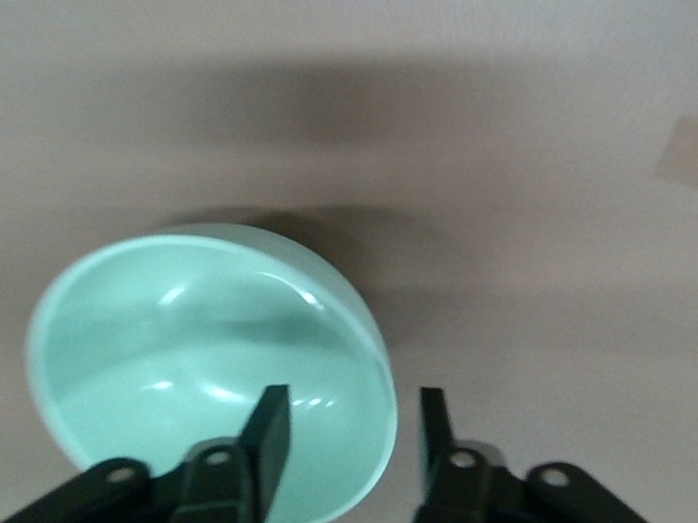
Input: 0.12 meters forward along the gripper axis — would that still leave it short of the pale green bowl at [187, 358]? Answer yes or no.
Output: No
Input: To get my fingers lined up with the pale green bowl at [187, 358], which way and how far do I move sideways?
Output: About 0.077 meters to the left, I think.
